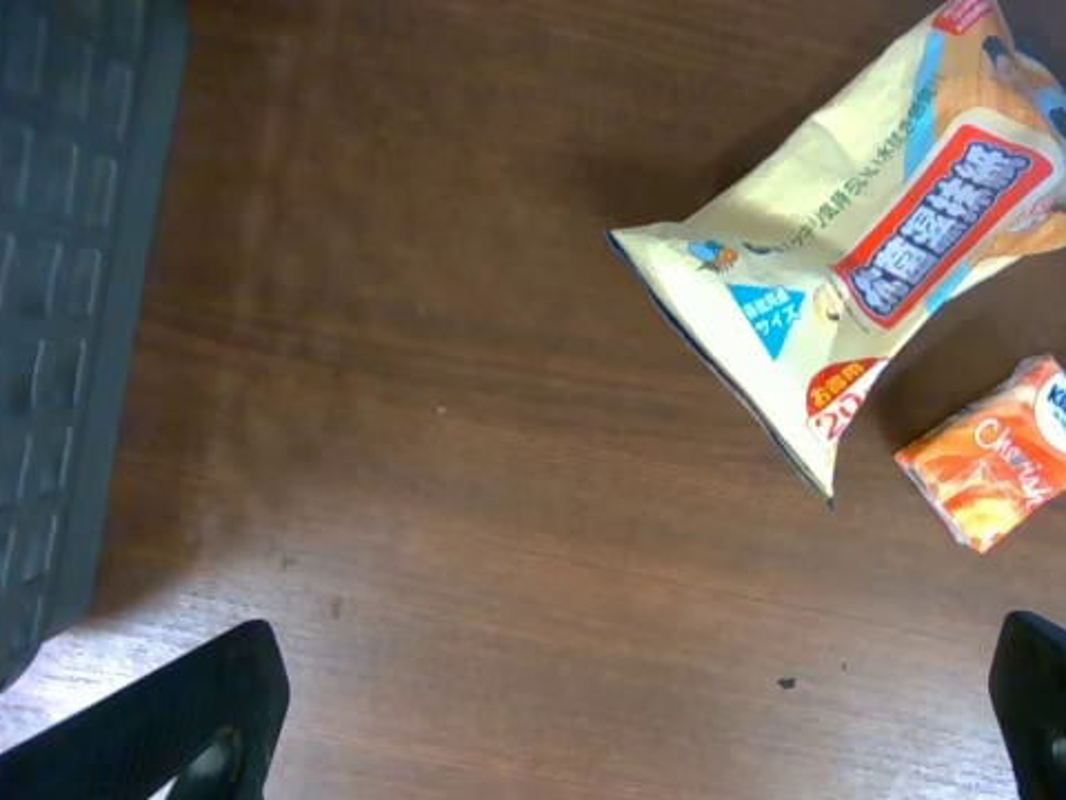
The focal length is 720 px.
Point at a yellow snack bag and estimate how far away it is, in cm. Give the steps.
Position in the image: (949, 174)
Endpoints: (716, 368), (1060, 84)
Size in pixels = sqrt((1060 - 716)**2 + (368 - 84)**2) = 446 px
Real size ~ 18.1 cm
Distance = focal length * real size / size in pixels = 720 * 18.1 / 446 = 29.2 cm
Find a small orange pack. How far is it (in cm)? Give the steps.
Position in the image: (1024, 443)
Endpoints: (973, 406), (1043, 501)
Size in pixels = sqrt((1043 - 973)**2 + (501 - 406)**2) = 118 px
Real size ~ 4.8 cm
Distance = focal length * real size / size in pixels = 720 * 4.8 / 118 = 29.3 cm
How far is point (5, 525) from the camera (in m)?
0.264
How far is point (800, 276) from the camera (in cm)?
27.6
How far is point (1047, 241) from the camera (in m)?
0.288
